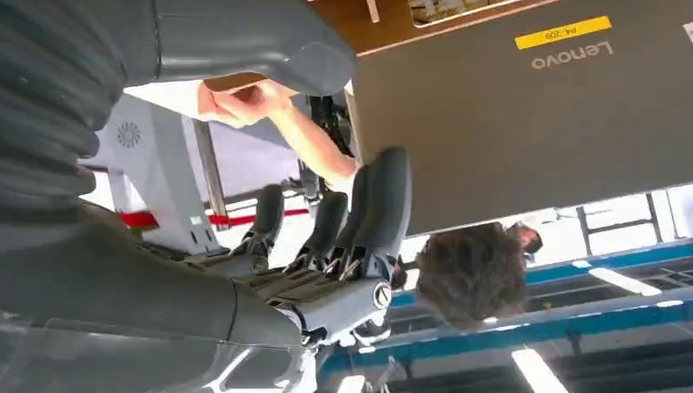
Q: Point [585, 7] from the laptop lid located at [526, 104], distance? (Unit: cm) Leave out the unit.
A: 9.9
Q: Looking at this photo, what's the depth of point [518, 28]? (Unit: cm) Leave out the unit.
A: 31.5
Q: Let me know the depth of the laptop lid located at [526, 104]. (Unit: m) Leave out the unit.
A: 0.295
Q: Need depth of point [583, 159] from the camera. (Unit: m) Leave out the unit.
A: 0.274
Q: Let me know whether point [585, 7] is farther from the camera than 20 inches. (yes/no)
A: no
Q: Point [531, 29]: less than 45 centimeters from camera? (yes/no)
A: yes
